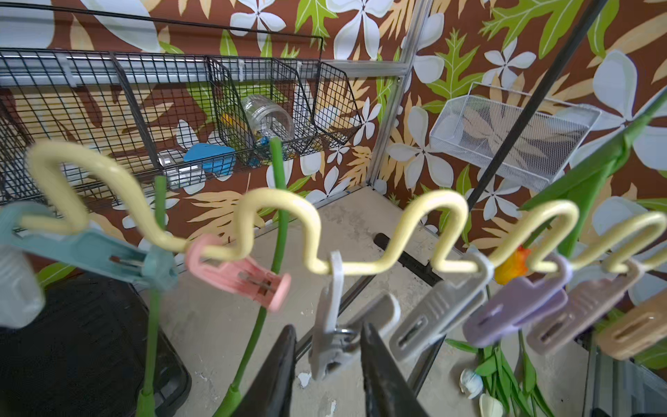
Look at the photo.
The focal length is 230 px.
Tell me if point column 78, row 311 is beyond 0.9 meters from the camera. No.
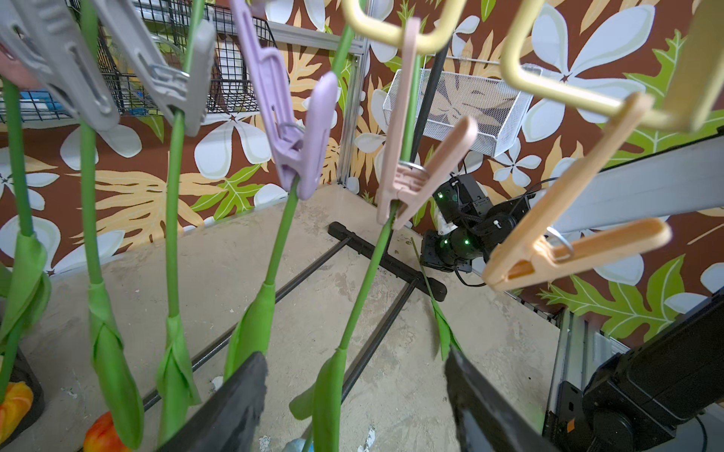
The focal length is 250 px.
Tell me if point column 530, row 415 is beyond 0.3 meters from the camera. Yes.
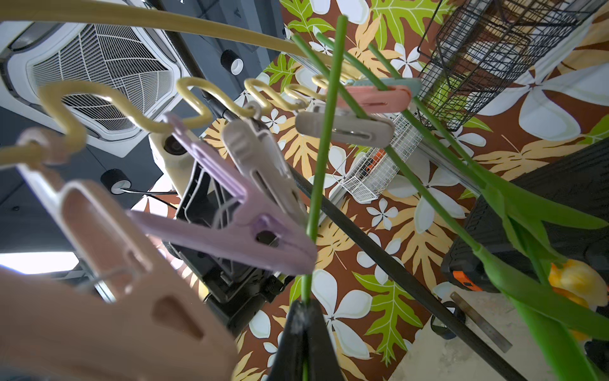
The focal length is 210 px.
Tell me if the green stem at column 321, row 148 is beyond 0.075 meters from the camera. Yes.
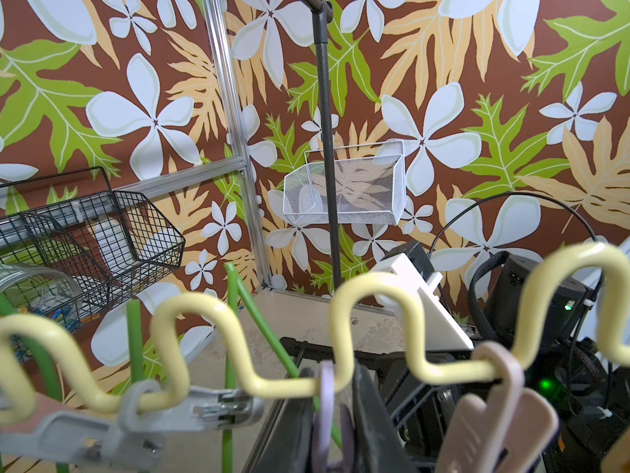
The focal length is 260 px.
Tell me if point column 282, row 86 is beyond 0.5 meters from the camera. Yes.
